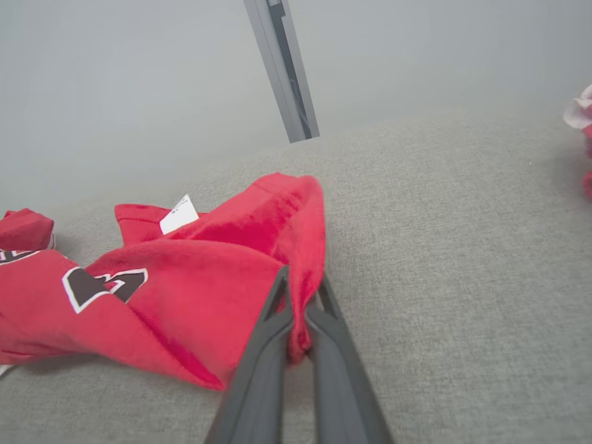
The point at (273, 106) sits 64 centimeters from the camera.
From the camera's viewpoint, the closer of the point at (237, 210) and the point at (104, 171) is the point at (237, 210).
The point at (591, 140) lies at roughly 17 centimeters from the camera.
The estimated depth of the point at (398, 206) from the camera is 21 centimeters.
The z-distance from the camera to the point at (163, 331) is 14 centimeters.
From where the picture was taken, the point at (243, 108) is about 65 centimeters away.
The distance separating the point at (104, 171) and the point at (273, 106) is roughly 46 centimeters.
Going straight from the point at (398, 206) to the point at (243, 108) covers 53 centimeters.
